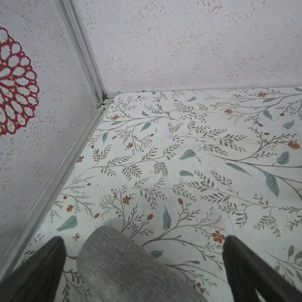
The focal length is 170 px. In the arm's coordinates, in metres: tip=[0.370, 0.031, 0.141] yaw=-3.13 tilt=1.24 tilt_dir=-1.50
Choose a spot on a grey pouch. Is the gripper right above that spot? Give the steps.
Grey pouch: at (128, 264)
Where the gripper would land: (166, 279)
Gap right in the picture ≈ -0.041 m
Gap up in the picture ≈ 0.014 m
Picture right, in the arm's axes = (cos(yaw), sin(yaw)) = (cos(-3.13), sin(-3.13)) = (-1.000, -0.012)
Picture up, in the arm's axes = (-sin(yaw), cos(yaw)) = (0.012, -1.000)
Move = gap right × picture right + gap up × picture up = -0.041 × (-1.000, -0.012) + 0.014 × (0.012, -1.000) = (0.041, -0.014) m
Goal = tip + move = (0.370, 0.031) + (0.041, -0.014) = (0.411, 0.017) m
Length of the move = √(0.041² + (-0.014)²) = 0.043 m
Lined up (within 0.02 m)? 0.043 ≥ 0.02, so no
